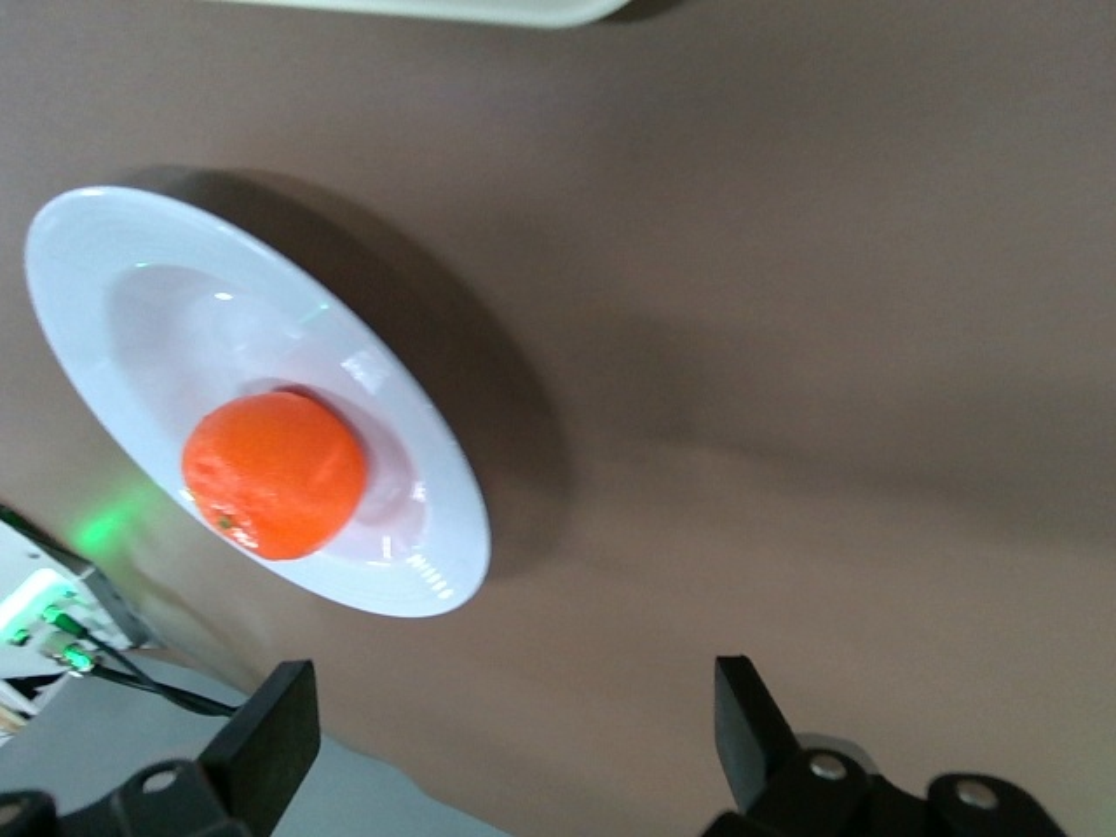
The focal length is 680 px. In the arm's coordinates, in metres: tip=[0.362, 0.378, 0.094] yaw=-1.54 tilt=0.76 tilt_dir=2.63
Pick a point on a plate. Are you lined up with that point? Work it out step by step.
Plate: at (171, 314)
Spot straight below the gripper: (650, 426)
Error right in the image: about -0.201 m
Error up in the image: about 0.000 m
Image right, in the arm's axes = (cos(yaw), sin(yaw)) = (cos(-1.54), sin(-1.54)) = (0.031, -1.000)
Image up, in the arm's axes = (-sin(yaw), cos(yaw)) = (1.000, 0.031)
Move = error right * image right + error up * image up = -0.201 * (0.031, -1.000) + 0.000 * (1.000, 0.031) = (-0.006, 0.201) m
New position = tip + move = (0.362, 0.378) + (-0.006, 0.201) = (0.356, 0.579) m
Length of the move = sqrt((-0.006)^2 + 0.201^2) = 0.201 m
Lined up (within 0.02 m)? 0.201 >= 0.02, so no
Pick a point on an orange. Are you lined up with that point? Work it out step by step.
Orange: at (272, 466)
Spot straight below the gripper: (650, 426)
Error right in the image: about -0.132 m
Error up in the image: about -0.032 m
Image right, in the arm's axes = (cos(yaw), sin(yaw)) = (cos(-1.54), sin(-1.54)) = (0.031, -1.000)
Image up, in the arm's axes = (-sin(yaw), cos(yaw)) = (1.000, 0.031)
Move = error right * image right + error up * image up = -0.132 * (0.031, -1.000) + (-0.032) * (1.000, 0.031) = (-0.036, 0.131) m
New position = tip + move = (0.362, 0.378) + (-0.036, 0.131) = (0.326, 0.509) m
Length of the move = sqrt((-0.036)^2 + 0.131^2) = 0.136 m
Lined up (within 0.02 m)? 0.136 >= 0.02, so no
